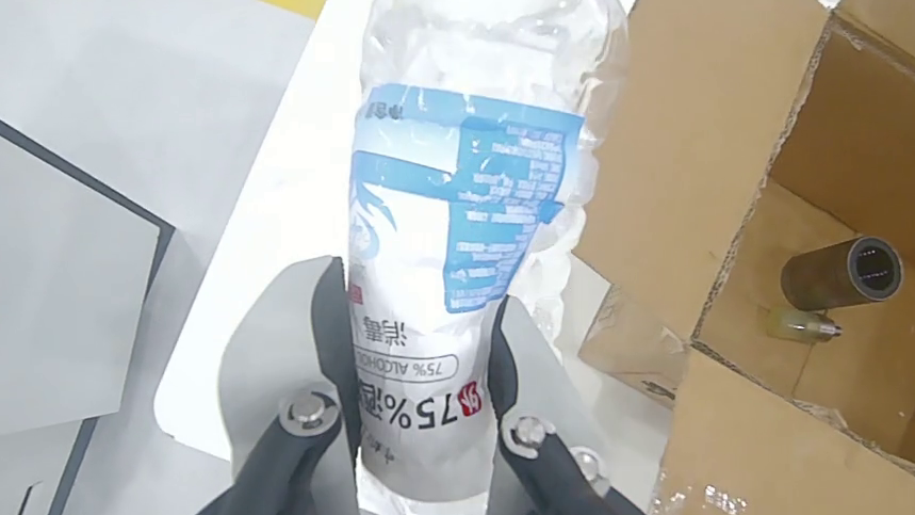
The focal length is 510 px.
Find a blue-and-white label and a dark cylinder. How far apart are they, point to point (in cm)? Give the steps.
Blue-and-white label: pixel (494, 159), depth ≈ 9.0 cm
Dark cylinder: pixel (854, 272), depth ≈ 37.2 cm
Offset across the image ≈ 30.6 cm
Depth offset = 37.2 − 9.0 = 28.2 cm
Straight-line distance = √(offset across the image² + depth offset²) = √(30.6² + 28.2²) = 41.6 cm
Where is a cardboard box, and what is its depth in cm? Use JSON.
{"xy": [911, 492], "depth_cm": 25.4}
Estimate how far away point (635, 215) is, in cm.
24.1
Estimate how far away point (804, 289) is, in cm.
42.0
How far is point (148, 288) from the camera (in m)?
0.986
